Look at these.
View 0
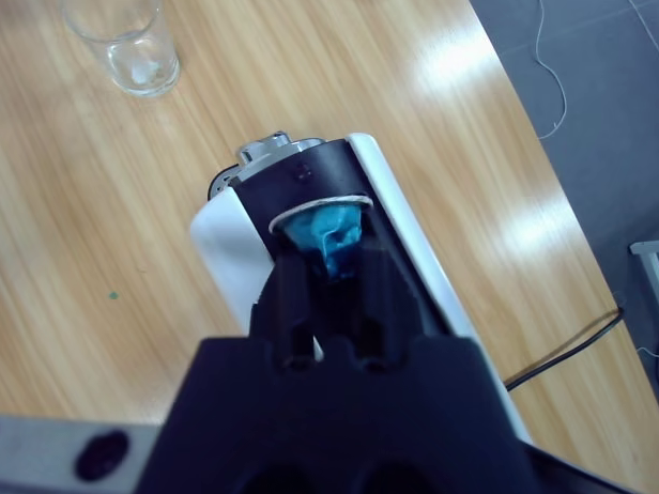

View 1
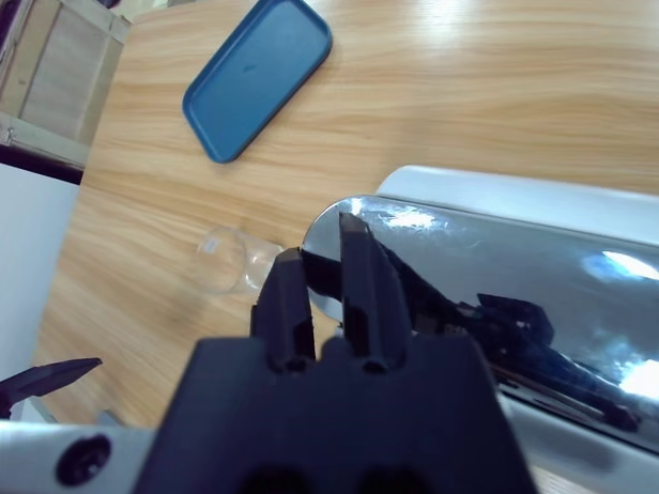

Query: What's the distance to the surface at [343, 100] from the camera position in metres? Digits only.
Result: 0.389
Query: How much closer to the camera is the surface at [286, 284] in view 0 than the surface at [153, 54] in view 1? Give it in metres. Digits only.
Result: 0.507
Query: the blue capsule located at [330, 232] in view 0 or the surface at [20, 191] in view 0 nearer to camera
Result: blue capsule located at [330, 232] in view 0
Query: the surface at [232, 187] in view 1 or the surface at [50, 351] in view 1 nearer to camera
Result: surface at [232, 187] in view 1
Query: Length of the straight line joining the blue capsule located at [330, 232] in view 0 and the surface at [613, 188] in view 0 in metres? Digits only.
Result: 1.855
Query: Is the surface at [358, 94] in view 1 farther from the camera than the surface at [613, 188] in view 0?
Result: no
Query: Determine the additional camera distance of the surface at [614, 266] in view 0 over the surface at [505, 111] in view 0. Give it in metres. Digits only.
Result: 0.952
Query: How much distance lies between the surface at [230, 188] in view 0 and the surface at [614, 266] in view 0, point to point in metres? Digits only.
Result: 1.814
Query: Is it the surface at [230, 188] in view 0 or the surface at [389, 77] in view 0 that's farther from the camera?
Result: surface at [389, 77] in view 0
